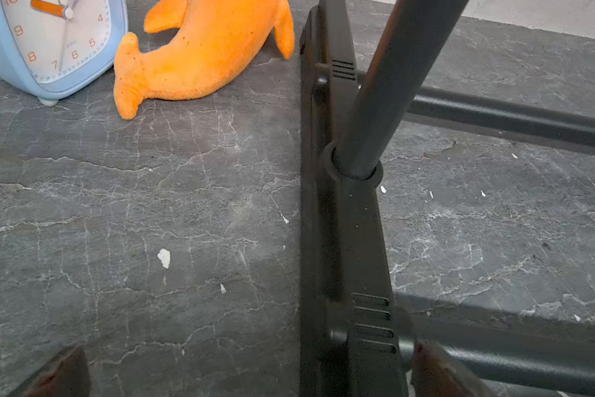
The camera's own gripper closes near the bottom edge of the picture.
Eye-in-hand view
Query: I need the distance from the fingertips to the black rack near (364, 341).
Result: About 5.0cm.
